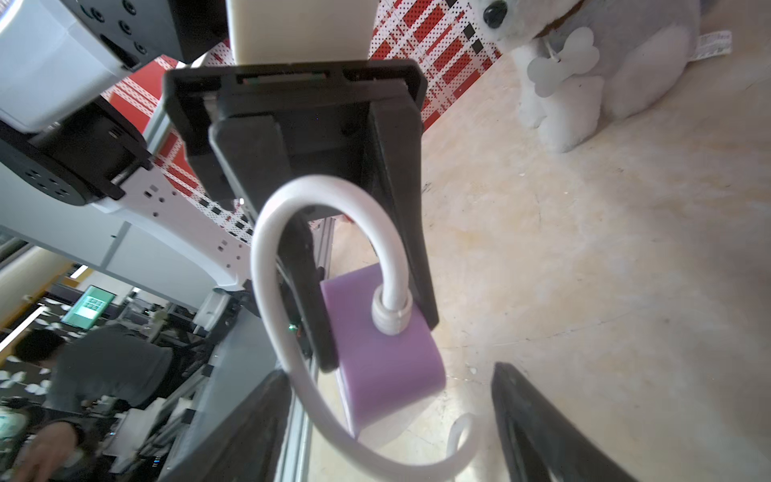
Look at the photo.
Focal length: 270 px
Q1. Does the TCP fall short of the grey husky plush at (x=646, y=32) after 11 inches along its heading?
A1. No.

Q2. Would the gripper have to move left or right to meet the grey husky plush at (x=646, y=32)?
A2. Right.

